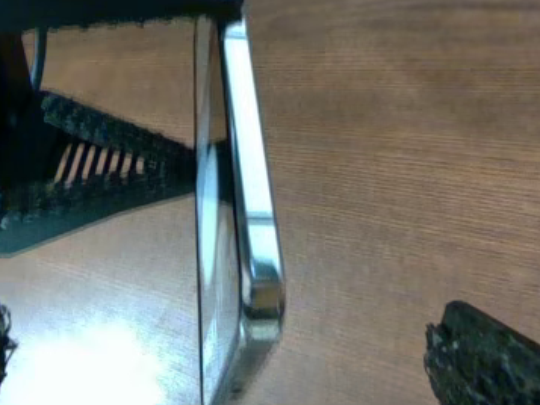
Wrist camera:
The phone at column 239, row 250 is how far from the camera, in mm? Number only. 84
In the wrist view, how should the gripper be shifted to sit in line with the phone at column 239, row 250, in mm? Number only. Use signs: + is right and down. [3, -20]
